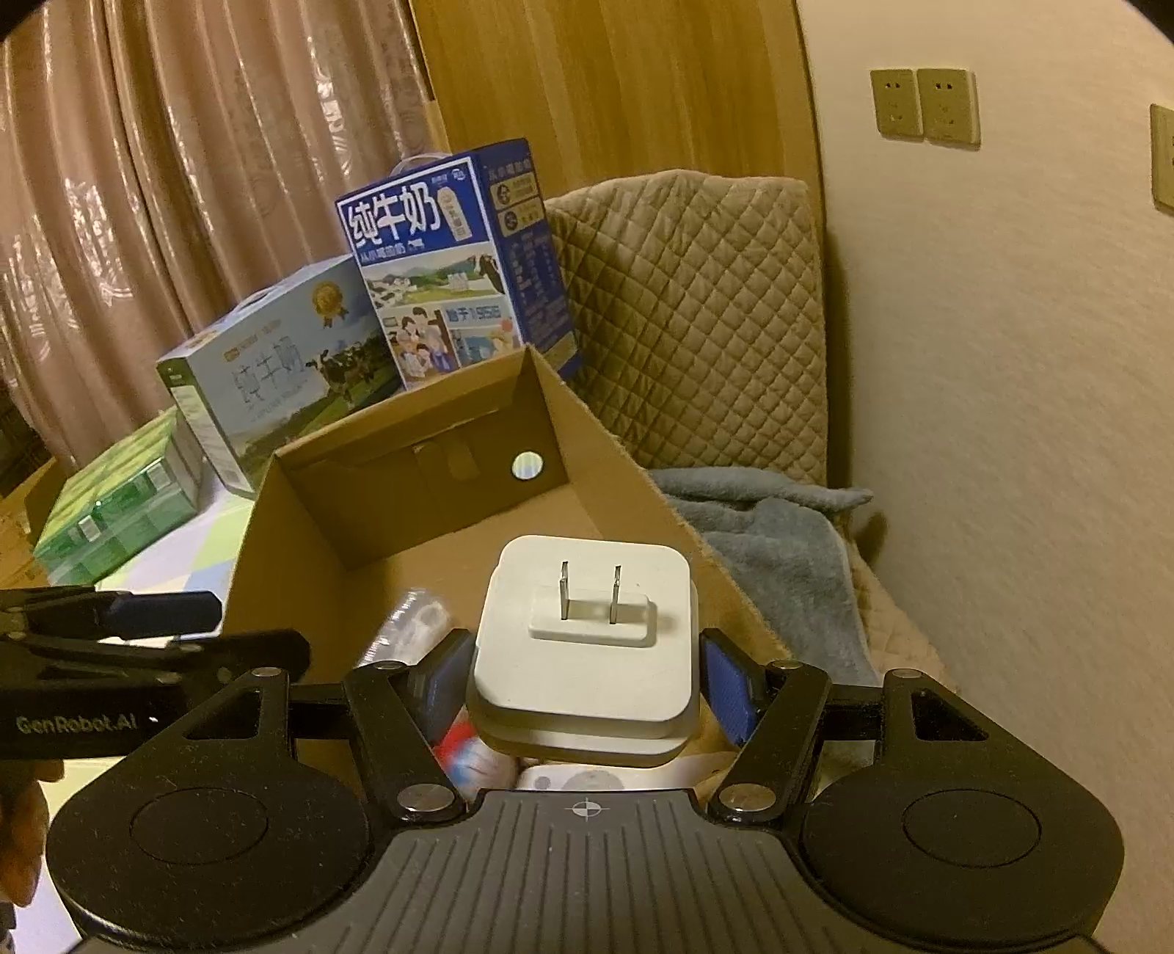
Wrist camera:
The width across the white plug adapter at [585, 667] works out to 5.1cm.
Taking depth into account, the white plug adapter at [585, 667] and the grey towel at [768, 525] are 63.2cm apart.
